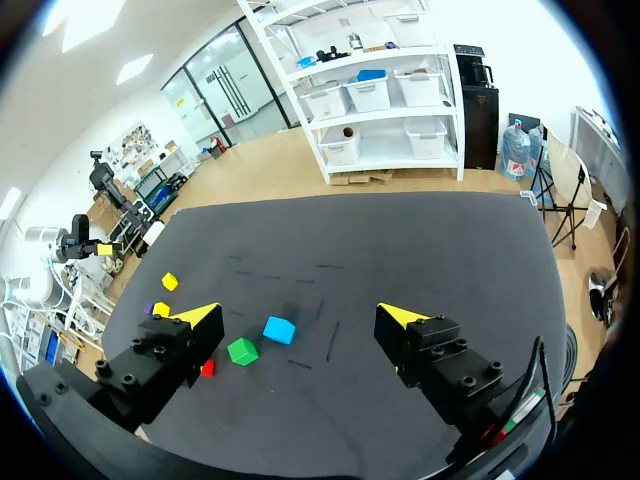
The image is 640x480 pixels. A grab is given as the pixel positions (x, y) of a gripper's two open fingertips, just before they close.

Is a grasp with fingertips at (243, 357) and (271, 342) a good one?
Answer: No

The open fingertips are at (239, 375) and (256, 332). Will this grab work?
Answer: Yes

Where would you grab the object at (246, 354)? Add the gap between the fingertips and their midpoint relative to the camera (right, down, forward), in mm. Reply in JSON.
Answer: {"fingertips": [[229, 360], [263, 342]], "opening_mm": 69, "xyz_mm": [-91, 181, 274]}

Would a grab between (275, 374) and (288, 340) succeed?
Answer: No

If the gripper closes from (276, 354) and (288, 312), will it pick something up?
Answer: Yes

